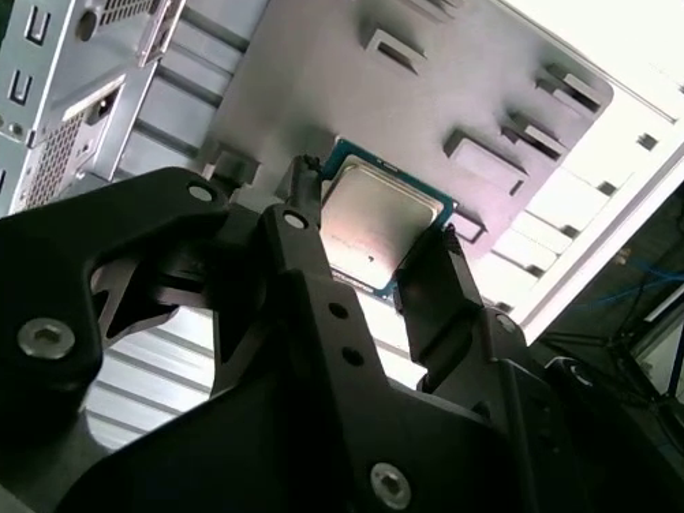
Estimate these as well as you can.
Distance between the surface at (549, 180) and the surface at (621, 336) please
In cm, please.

119.8 cm

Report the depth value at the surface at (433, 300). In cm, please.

13.8 cm

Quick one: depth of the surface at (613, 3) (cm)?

32.6 cm

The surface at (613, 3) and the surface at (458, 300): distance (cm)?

29.0 cm

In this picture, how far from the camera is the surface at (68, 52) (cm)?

17.9 cm

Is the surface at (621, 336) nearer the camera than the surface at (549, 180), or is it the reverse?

the surface at (549, 180)

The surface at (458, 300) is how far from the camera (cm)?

12.8 cm

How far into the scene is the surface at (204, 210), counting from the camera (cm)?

10.4 cm

